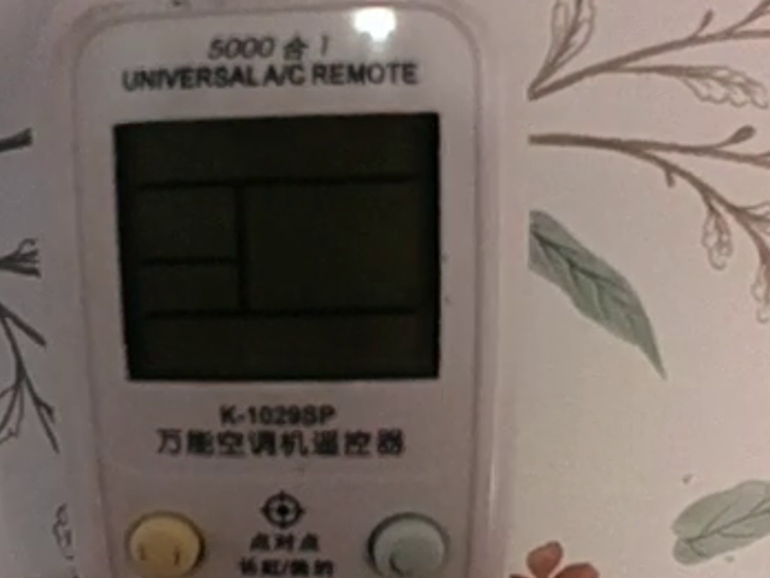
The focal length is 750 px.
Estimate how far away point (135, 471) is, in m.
0.072
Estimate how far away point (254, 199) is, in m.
0.069
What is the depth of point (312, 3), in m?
0.066
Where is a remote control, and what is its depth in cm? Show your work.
Pixel: (272, 148)
Edge pixels: (64, 385), (496, 364)
Span in the image = sqrt((496 - 64)^2 + (385 - 364)^2) = 433 px
True span ≈ 4.2 cm
Distance from the camera = focal length * true span / span in the image = 750 * 4.2 / 433 = 7.3 cm
